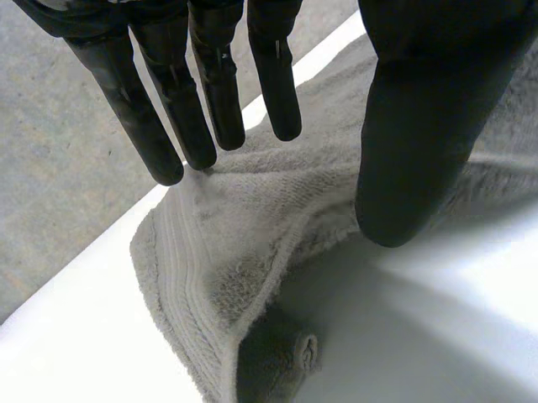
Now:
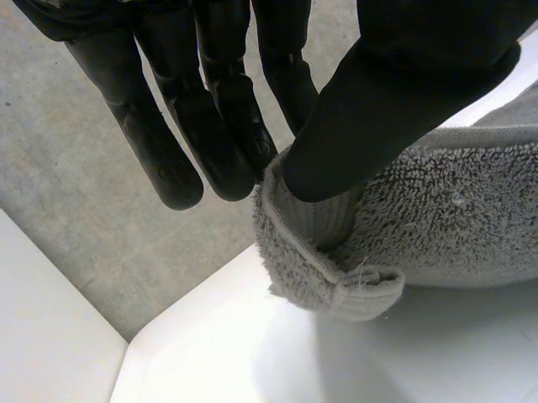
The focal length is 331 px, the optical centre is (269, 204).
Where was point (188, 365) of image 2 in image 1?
[54, 345]
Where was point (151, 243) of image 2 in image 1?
[3, 218]
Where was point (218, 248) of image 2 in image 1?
[93, 215]
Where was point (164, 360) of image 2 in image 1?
[27, 346]
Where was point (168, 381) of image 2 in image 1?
[30, 368]
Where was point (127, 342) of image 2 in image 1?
out of view
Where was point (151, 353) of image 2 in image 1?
[14, 342]
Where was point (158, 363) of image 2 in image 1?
[20, 350]
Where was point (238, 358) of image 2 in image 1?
[108, 326]
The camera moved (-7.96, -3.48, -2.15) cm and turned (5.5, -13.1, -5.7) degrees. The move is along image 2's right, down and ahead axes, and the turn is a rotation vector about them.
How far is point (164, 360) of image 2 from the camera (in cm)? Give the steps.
Same point in image 1: (27, 346)
Lens distortion: small
Corrected for the turn = (27, 346) rotated by (-5.5, 13.1, 5.7) degrees = (109, 344)
Parallax in x = 109 - 164 = -55 px
Pixels from centre = 109 - 269 = -160 px
Depth = (focal length * move right - pixels from centre * move ahead) / parallax = (331 * (-7.96) - (-160) * (-2.15)) / (-55) = (-2634.76 - 344) / (-55) = -2978.76 / (-55) = 54.2 cm
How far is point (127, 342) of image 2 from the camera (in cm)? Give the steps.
Same point in image 1: out of view, so can't triangulate
Depth by eye ~ 65.5 cm
